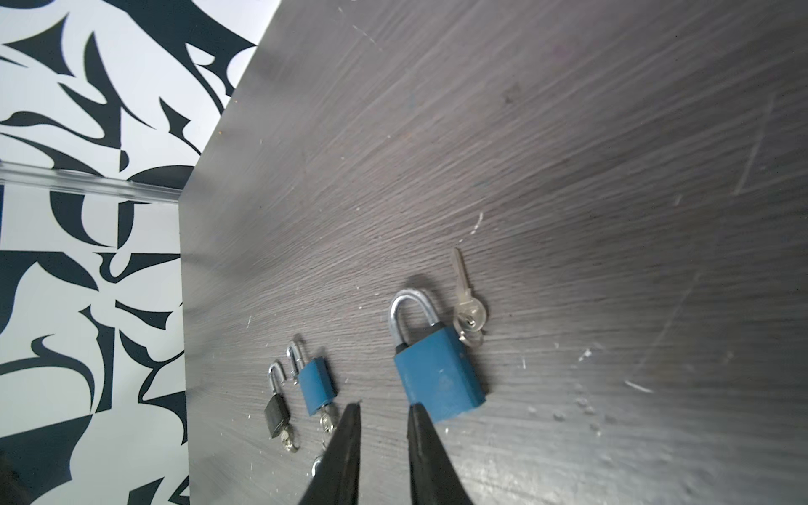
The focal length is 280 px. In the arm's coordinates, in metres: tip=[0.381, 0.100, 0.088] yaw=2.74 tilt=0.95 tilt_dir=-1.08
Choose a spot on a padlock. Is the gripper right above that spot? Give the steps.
Padlock: pixel (438, 375)
Going straight down, the gripper lands at: (489, 367)
Error right in the image ≈ -0.021 m
Error up in the image ≈ -0.005 m
Image right, in the arm's axes = (cos(yaw), sin(yaw)) = (cos(2.74), sin(2.74)) = (-0.920, 0.391)
Image up, in the arm's axes = (-sin(yaw), cos(yaw)) = (-0.391, -0.920)
Move = error right * image right + error up * image up = -0.021 * (-0.920, 0.391) + (-0.005) * (-0.391, -0.920) = (0.021, -0.004) m
Goal = tip + move = (0.381, 0.100) + (0.021, -0.004) = (0.402, 0.096) m
Distance to move = sqrt(0.021^2 + (-0.004)^2) = 0.021 m
Lined up (within 0.02 m)? 0.021 >= 0.02, so no
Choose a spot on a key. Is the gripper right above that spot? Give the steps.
Key: pixel (463, 289)
Going straight down, the gripper lands at: (489, 367)
Error right in the image ≈ -0.012 m
Error up in the image ≈ 0.037 m
Image right, in the arm's axes = (cos(yaw), sin(yaw)) = (cos(2.74), sin(2.74)) = (-0.920, 0.391)
Image up, in the arm's axes = (-sin(yaw), cos(yaw)) = (-0.391, -0.920)
Move = error right * image right + error up * image up = -0.012 * (-0.920, 0.391) + 0.037 * (-0.391, -0.920) = (-0.003, -0.039) m
Goal = tip + move = (0.381, 0.100) + (-0.003, -0.039) = (0.378, 0.061) m
Distance to move = sqrt((-0.003)^2 + (-0.039)^2) = 0.039 m
Lined up (within 0.02 m)? 0.039 >= 0.02, so no
